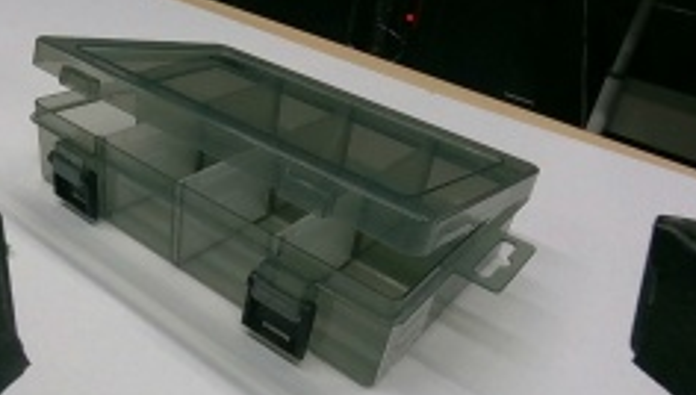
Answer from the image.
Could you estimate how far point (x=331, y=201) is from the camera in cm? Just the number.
20.6

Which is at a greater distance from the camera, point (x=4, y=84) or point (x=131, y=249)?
point (x=4, y=84)

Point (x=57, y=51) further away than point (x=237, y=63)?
no

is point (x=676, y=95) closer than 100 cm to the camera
no

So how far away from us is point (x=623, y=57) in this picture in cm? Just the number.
160.5

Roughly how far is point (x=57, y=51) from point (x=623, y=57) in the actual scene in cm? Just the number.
157.1

